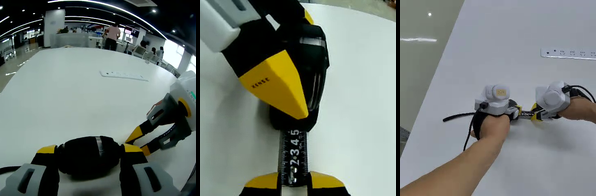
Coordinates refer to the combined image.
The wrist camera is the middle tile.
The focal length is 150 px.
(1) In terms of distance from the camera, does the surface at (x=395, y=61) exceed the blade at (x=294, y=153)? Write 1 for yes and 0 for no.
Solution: 1
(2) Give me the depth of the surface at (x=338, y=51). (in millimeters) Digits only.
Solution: 231
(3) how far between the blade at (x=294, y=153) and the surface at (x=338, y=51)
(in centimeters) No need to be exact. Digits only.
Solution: 18
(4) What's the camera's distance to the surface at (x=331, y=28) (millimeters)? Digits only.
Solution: 275
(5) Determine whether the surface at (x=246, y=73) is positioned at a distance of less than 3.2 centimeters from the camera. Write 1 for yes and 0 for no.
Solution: 0
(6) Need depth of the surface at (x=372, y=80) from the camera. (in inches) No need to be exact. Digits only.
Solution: 8
